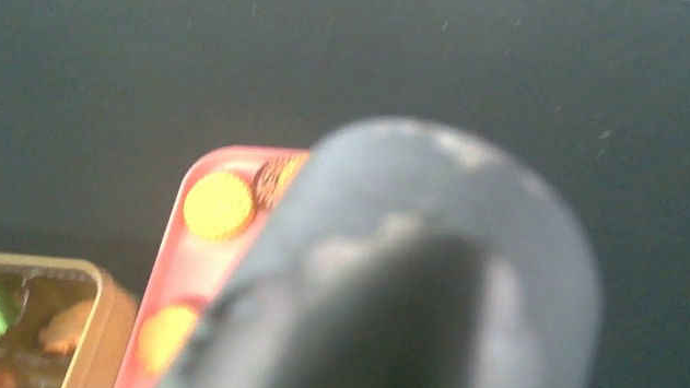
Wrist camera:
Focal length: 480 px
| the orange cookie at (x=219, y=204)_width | 0.047 m |
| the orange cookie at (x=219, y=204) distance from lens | 0.314 m |
